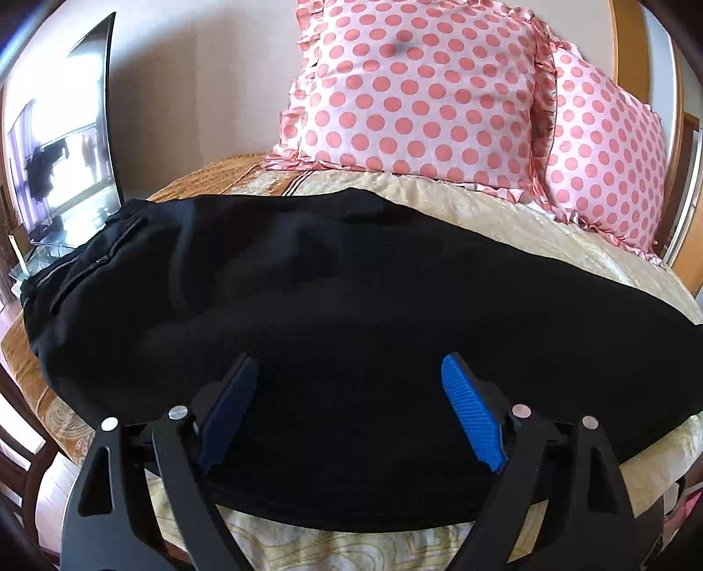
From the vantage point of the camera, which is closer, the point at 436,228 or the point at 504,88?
the point at 436,228

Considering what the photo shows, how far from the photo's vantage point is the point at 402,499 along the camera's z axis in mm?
78

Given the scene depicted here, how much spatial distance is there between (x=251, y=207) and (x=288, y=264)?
0.283 ft

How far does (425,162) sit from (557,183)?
27.7 centimetres

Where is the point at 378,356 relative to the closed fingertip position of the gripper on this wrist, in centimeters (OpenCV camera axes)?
(1.4, 0.0, 0.1)

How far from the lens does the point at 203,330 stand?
0.130 metres

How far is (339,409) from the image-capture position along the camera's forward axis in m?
0.108

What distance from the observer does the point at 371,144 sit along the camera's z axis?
38.6 centimetres

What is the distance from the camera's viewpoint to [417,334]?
146 mm

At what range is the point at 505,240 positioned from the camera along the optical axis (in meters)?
0.265

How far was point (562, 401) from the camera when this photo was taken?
0.109m

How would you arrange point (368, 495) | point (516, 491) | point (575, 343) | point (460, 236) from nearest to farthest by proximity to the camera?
point (516, 491)
point (368, 495)
point (575, 343)
point (460, 236)

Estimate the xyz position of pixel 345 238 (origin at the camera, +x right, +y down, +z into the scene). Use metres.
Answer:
(-0.004, -0.038, 0.208)

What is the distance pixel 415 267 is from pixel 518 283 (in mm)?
85

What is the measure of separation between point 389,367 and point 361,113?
392mm

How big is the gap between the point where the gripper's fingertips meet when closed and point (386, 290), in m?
0.058

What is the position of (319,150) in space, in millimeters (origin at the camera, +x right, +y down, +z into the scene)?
(-53, -233, 415)

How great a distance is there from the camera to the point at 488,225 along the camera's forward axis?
290 mm

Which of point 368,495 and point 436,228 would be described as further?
point 436,228

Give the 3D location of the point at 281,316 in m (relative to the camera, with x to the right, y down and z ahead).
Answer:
(-0.038, 0.016, 0.146)

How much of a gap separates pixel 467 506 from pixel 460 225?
10.61 inches

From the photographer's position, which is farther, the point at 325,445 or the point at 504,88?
the point at 504,88

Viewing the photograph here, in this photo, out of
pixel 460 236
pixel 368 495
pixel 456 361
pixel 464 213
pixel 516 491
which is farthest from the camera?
pixel 464 213

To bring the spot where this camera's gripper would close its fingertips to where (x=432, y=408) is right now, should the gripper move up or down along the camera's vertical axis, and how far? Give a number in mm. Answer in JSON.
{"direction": "down", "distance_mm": 20}

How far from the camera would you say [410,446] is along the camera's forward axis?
9.6cm

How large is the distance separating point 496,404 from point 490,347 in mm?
76

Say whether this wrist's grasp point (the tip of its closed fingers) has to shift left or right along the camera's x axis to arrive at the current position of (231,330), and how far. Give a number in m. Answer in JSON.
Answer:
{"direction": "left", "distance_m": 0.063}
